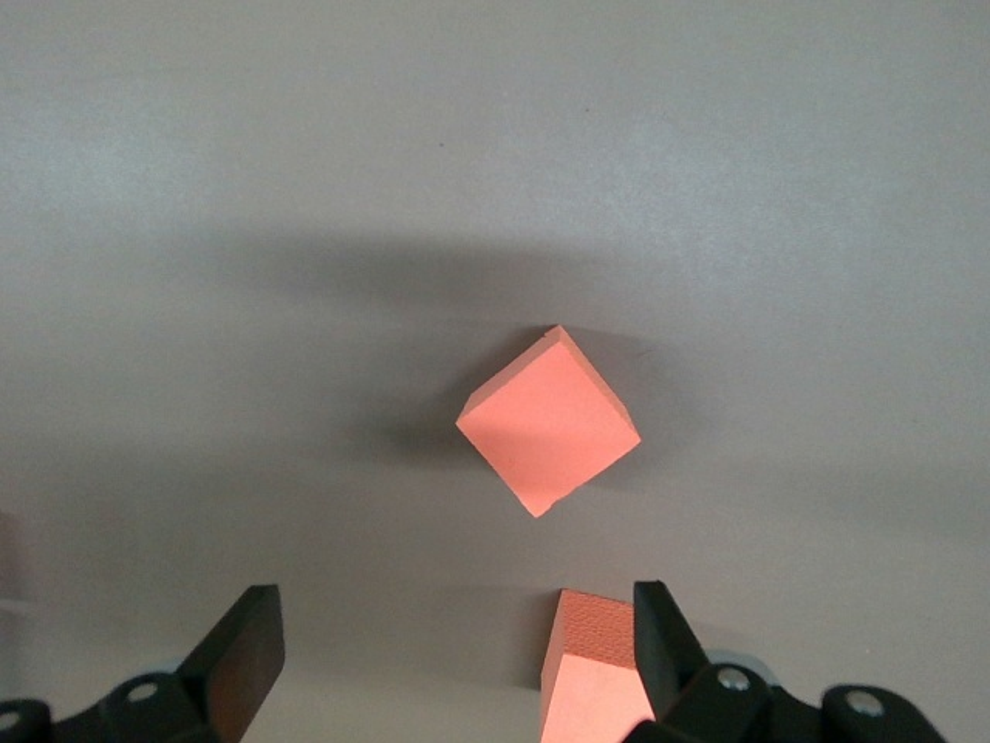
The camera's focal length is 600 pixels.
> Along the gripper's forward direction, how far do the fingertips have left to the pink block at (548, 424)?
approximately 4.3 inches
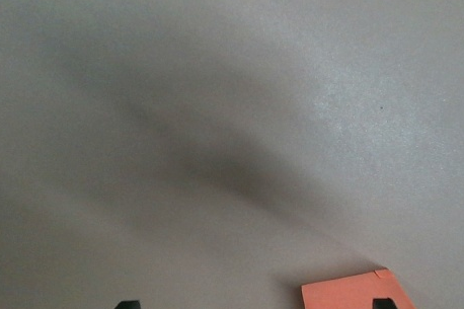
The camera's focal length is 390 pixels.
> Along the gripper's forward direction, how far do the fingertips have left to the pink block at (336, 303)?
approximately 2.9 inches
